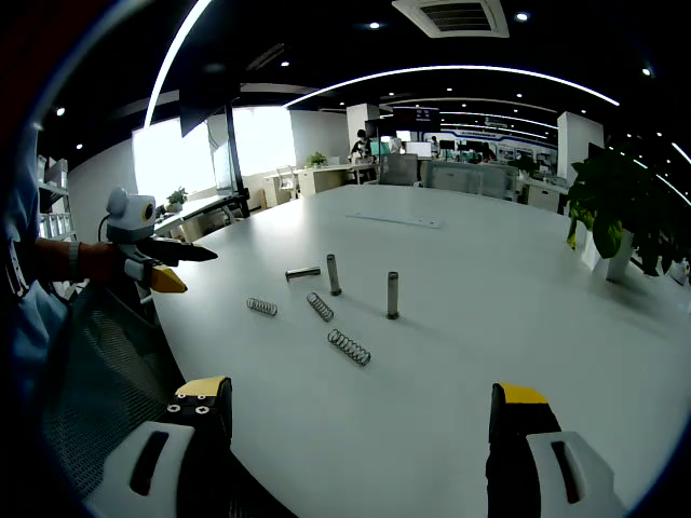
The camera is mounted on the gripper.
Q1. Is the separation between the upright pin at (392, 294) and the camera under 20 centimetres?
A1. no

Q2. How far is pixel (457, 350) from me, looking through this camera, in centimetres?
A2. Its depth is about 21.7 centimetres.

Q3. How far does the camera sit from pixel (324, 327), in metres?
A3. Roughly 0.269 metres.

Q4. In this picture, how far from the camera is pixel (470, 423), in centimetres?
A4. I'd estimate 14.4 centimetres.

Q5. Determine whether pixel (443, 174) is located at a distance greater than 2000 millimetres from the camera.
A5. no

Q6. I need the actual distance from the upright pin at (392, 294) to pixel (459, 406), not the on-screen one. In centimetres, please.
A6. Estimated: 14.1 centimetres.

